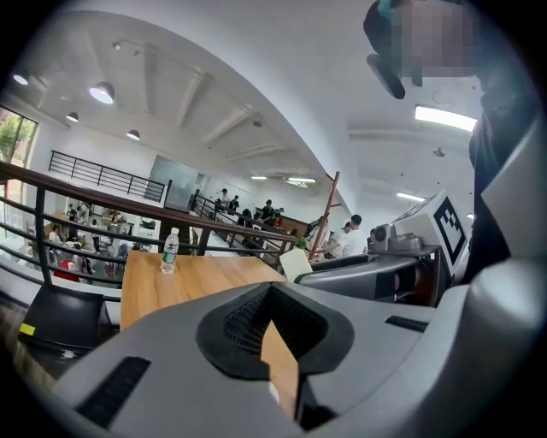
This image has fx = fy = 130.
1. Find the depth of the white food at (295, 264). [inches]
4.7 in
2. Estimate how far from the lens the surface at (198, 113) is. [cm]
304.1 cm
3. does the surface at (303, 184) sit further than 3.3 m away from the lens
yep
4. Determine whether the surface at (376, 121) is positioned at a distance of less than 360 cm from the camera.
yep
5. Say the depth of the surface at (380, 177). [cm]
304.9 cm
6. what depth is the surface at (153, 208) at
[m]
0.645 m
